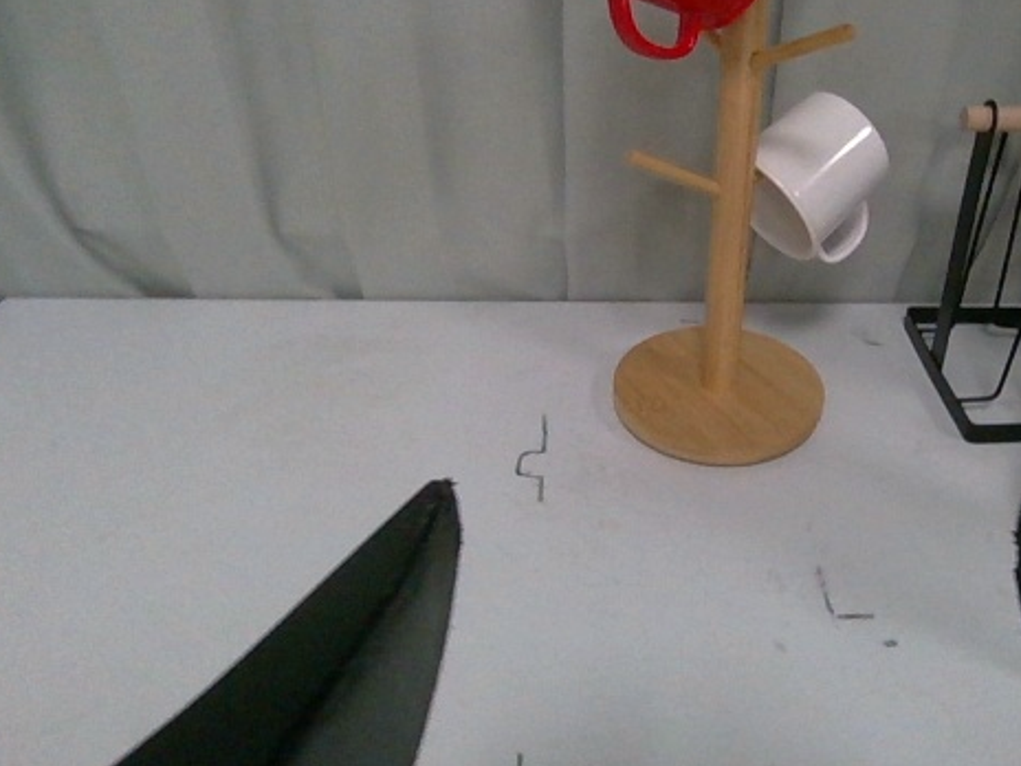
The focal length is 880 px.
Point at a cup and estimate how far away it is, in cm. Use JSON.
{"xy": [824, 159], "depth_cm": 46.3}
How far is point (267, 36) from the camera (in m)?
0.509
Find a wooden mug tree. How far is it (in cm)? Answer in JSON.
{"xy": [716, 395], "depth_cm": 52.2}
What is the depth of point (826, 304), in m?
0.637
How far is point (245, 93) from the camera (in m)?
0.523
